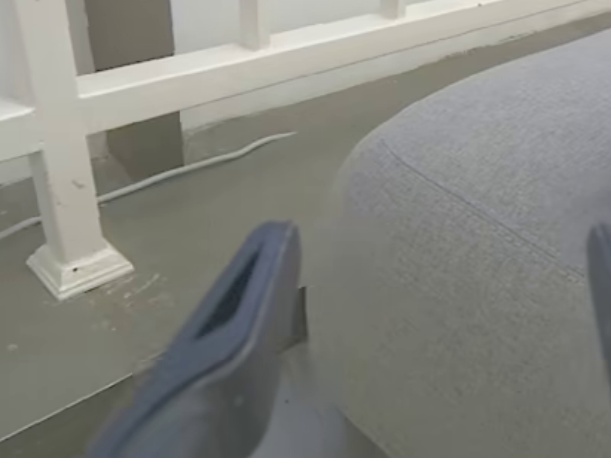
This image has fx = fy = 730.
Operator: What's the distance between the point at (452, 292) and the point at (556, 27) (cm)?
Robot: 81.3 cm
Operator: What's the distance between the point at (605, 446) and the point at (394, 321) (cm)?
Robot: 15.3 cm
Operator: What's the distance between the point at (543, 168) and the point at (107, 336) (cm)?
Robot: 43.3 cm
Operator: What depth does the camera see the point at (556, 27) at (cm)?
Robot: 108.6 cm
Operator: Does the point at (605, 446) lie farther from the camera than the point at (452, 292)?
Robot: No
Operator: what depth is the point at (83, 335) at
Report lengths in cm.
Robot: 68.7 cm
